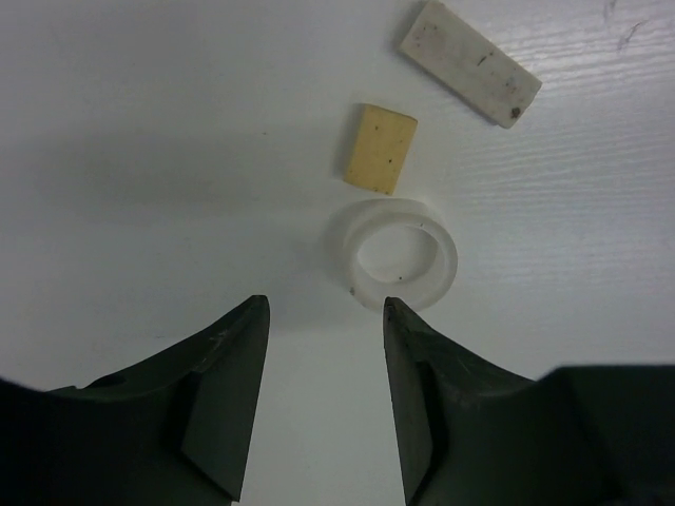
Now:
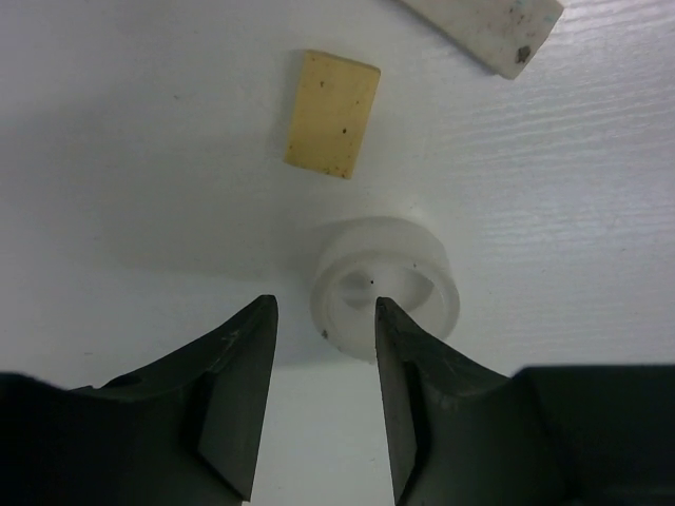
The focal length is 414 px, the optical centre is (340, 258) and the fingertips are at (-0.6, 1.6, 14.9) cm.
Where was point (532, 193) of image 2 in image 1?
[522, 210]
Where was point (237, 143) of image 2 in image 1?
[308, 168]
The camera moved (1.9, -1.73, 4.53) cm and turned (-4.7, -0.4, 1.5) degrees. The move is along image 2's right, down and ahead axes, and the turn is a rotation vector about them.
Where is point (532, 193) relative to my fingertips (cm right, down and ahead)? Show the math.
In image 1: (522, 210)
Lens distortion: small
Corrected for the turn = (522, 210) rotated by (4.7, 0.4, -1.5) degrees = (526, 170)
Disparity in y = 170 - 193 = -23 px
Pixels from centre = 170 - 258 = -88 px
Depth = (focal length * move down - pixels from centre * move ahead) / disparity = (414 * (-1.73) - (-88) * 4.53) / (-23) = (-716.22 - (-398.64)) / (-23) = -317.58 / (-23) = 13.8 cm
Right of the camera = (x - centre x) * depth / focal length = (532 - 340) * 13.8 / 414 = 6.4 cm
Down from the camera = (y - centre y) * depth / focal length = (193 - 258) * 13.8 / 414 = -2.2 cm
Offset = (right, down, depth) - fingertips = (6.4, -2.2, 13.8) - (-0.6, 1.6, 14.9) = (7.0, -3.8, -1.1) cm
Would closing now pinch that exact spot? no
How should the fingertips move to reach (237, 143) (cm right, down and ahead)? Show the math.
In image 1: (308, 168)
Lens distortion: small
Corrected for the turn = (308, 168) rotated by (4.7, 0.4, -1.5) degrees = (307, 133)
Disparity in x = 307 - 237 = 70 px
Pixels from centre = 307 - 340 = -33 px
Depth = (focal length * move right - pixels from centre * move ahead) / disparity = (414 * 1.9 - (-33) * 4.53) / 70 = (786.6 - (-149.49)) / 70 = 936.09 / 70 = 13.4 cm
Right of the camera = (x - centre x) * depth / focal length = (237 - 340) * 13.4 / 414 = -3.3 cm
Down from the camera = (y - centre y) * depth / focal length = (143 - 258) * 13.4 / 414 = -3.7 cm
Offset = (right, down, depth) - fingertips = (-3.3, -3.7, 13.4) - (-0.6, 1.6, 14.9) = (-2.7, -5.3, -1.5) cm
Would closing now pinch that exact spot? no
